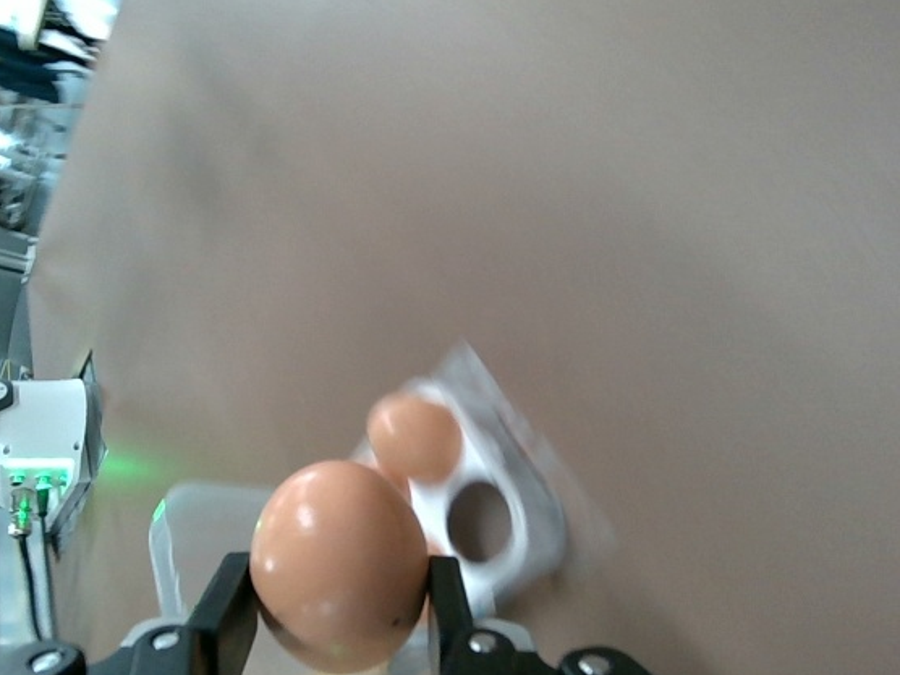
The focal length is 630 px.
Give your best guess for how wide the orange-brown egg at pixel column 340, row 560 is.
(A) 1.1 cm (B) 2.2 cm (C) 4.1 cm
C
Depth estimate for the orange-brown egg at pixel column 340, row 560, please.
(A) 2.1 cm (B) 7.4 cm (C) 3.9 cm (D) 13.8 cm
D
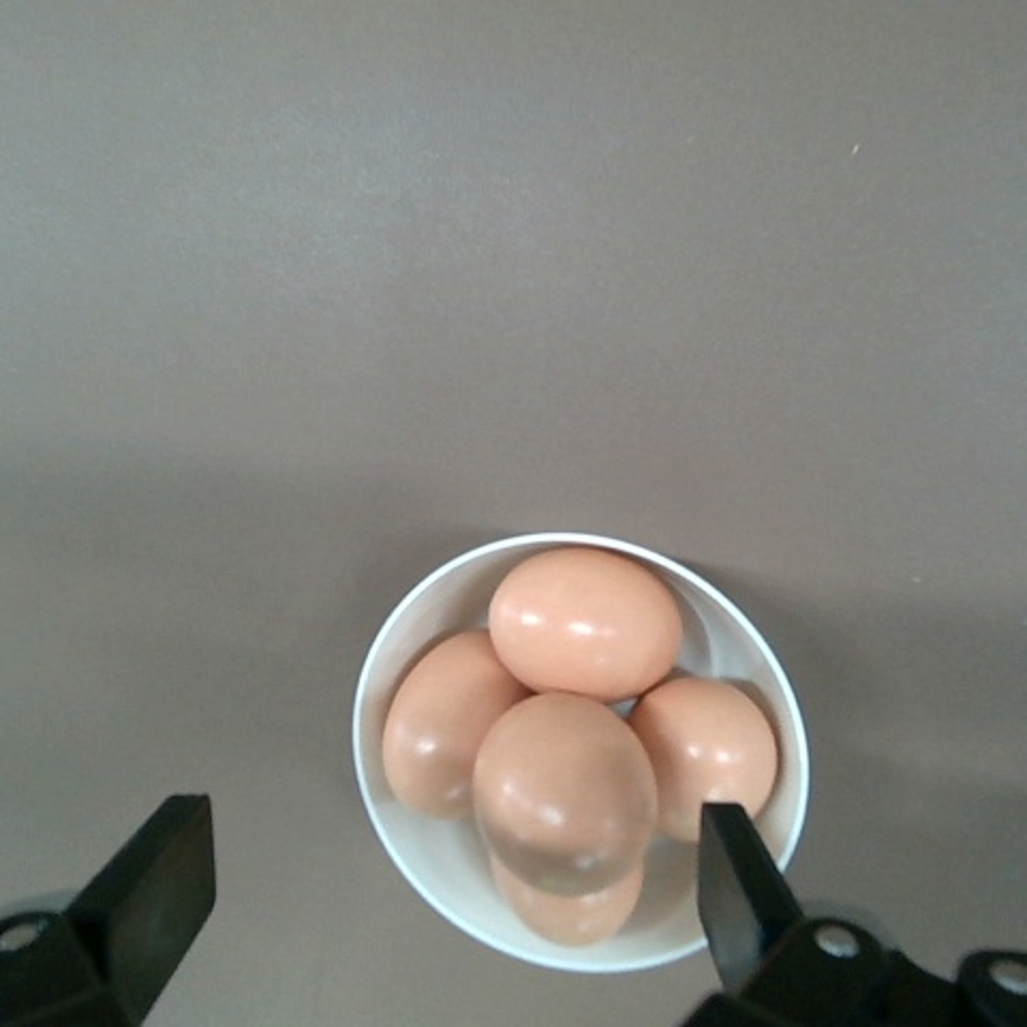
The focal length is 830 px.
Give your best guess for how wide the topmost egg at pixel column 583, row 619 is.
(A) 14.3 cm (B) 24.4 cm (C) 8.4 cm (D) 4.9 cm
D
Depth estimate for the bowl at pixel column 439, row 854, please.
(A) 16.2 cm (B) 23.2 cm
B
